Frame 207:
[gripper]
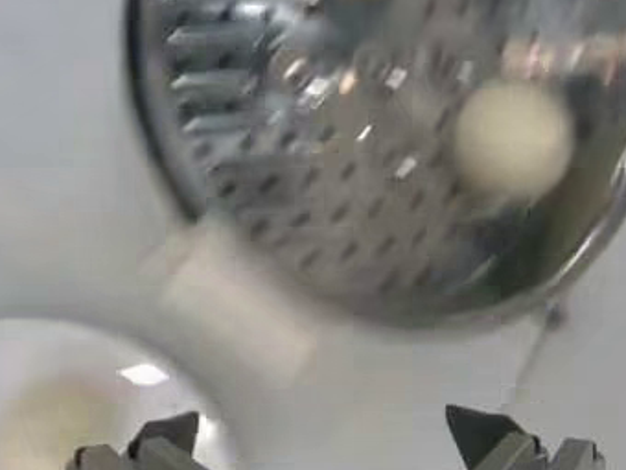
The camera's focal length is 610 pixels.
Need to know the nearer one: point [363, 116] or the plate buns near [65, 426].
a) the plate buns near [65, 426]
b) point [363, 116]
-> b
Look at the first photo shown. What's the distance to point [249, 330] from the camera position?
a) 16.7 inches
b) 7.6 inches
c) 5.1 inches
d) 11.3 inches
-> d
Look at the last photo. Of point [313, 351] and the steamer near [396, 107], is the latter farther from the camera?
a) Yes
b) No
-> b
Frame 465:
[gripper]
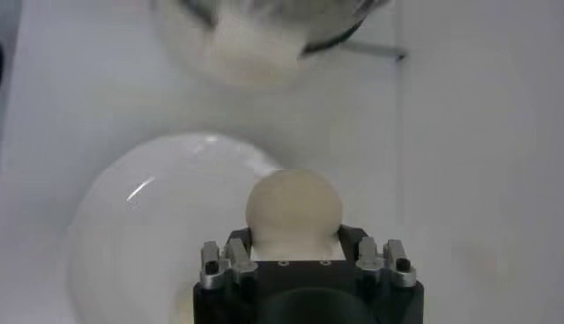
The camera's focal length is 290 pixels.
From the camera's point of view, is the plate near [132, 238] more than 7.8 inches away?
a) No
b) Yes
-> b
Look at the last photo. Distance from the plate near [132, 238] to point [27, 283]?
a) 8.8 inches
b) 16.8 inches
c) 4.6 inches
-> c
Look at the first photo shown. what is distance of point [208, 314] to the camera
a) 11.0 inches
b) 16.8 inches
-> a
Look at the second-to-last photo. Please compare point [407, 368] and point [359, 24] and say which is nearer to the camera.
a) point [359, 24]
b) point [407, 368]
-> a
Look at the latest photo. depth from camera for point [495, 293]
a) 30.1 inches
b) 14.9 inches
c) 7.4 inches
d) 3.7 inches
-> b
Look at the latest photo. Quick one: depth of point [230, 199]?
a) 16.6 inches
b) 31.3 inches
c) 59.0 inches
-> a
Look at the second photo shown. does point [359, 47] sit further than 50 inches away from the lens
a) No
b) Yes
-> a
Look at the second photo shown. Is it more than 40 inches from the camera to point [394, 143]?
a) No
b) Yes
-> a
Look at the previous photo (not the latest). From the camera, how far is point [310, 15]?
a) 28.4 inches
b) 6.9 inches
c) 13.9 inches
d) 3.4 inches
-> c
